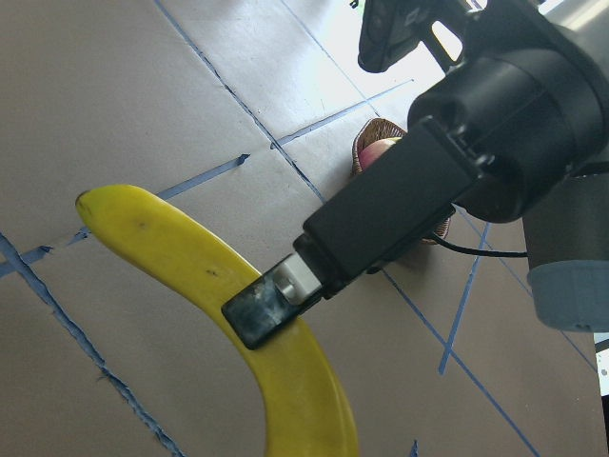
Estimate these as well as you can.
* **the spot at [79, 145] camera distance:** 0.435 m
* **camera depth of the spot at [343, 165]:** 0.753 m
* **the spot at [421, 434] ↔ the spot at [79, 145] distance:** 0.491 m
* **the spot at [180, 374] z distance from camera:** 0.375 m
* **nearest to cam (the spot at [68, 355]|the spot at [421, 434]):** the spot at [68, 355]
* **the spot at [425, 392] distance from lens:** 0.568 m
